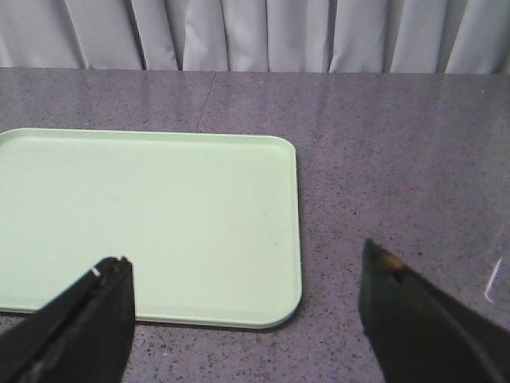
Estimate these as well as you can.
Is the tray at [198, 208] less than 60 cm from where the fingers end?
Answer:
Yes
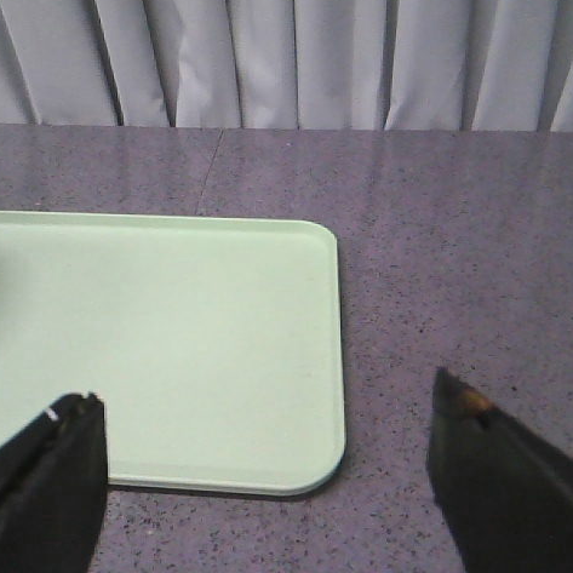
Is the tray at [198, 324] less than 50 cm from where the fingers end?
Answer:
Yes
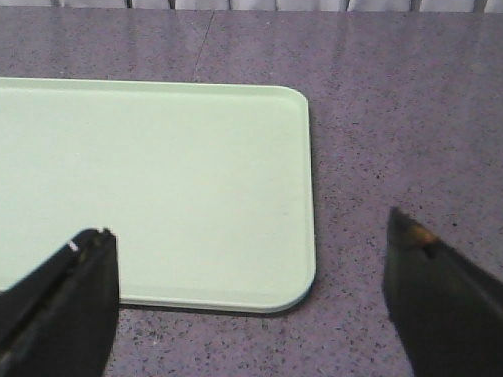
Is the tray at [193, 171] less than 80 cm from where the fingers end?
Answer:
Yes
